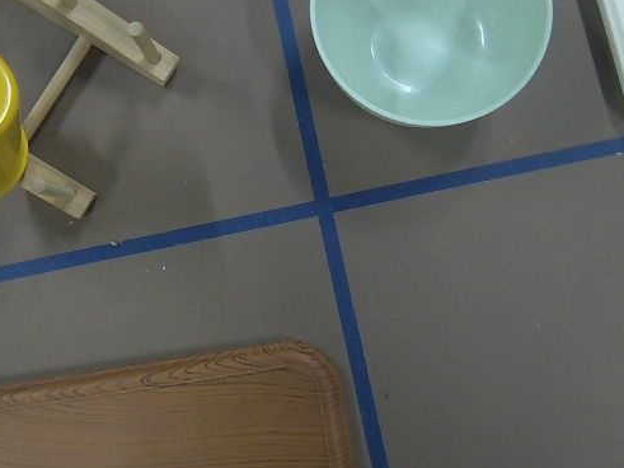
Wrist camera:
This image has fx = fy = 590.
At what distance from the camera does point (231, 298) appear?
0.373 m

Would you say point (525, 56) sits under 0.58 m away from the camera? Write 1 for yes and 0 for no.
1

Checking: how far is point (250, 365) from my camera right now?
0.357 m

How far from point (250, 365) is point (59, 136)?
0.193 m

